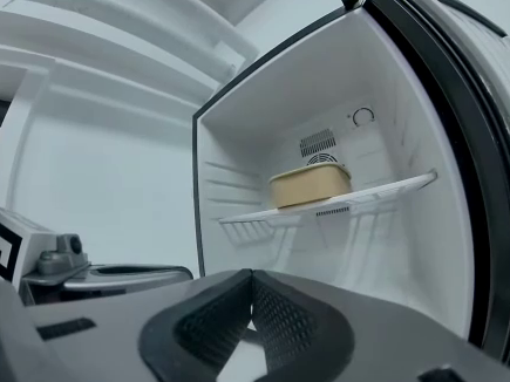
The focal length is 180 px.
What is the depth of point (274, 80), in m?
0.297
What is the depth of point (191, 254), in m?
0.843
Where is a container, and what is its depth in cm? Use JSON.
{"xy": [311, 185], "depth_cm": 23.0}
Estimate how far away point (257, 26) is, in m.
0.894
